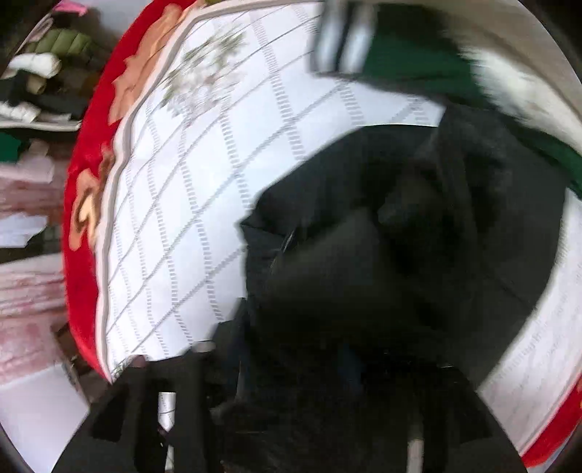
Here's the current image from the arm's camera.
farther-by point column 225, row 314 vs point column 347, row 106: 3.6 centimetres
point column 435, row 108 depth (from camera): 10.1 centimetres
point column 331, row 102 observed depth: 12.1 centimetres
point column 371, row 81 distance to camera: 11.1 centimetres
